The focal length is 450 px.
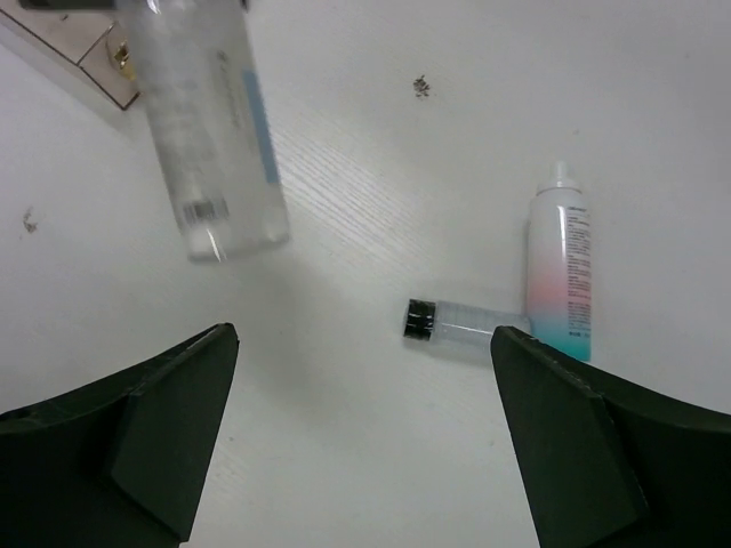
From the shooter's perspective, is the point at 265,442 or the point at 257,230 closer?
the point at 257,230

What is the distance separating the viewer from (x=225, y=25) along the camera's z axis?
0.163m

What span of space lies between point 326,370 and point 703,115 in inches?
15.27

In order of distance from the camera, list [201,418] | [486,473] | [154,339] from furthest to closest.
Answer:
[154,339] > [486,473] > [201,418]

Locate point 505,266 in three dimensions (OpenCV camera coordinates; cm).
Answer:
(11.6, -0.4, 36.3)

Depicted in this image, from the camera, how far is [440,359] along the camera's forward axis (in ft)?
1.146

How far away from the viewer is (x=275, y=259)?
366mm

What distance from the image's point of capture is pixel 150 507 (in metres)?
0.092

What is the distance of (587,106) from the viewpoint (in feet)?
1.274

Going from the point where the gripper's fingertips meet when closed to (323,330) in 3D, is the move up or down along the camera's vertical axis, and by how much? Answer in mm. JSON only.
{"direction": "down", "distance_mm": 25}

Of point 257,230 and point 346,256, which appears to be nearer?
point 257,230

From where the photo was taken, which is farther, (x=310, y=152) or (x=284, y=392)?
(x=310, y=152)

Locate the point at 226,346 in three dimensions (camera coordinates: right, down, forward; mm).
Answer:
(-43, 23, 142)

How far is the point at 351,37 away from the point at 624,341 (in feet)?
1.140

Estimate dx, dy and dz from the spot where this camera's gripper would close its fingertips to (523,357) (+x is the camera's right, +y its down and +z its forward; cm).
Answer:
(4.3, 0.2, -2.9)

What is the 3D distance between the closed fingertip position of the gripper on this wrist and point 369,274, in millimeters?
215

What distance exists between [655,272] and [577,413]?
1.098 ft

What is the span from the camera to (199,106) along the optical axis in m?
0.147

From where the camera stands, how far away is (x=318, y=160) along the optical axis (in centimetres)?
38.2

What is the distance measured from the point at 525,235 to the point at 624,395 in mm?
299

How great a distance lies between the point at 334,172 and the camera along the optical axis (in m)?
0.379

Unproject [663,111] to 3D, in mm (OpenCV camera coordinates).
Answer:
(262, -140, 387)

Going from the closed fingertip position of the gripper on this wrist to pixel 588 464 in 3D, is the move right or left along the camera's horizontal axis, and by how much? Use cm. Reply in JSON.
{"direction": "right", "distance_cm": 4.3}

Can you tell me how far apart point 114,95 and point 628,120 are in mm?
448

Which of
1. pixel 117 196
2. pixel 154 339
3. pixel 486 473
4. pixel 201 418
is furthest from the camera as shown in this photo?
pixel 117 196

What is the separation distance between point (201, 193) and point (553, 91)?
35.2 cm

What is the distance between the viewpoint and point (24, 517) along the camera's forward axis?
0.201 feet
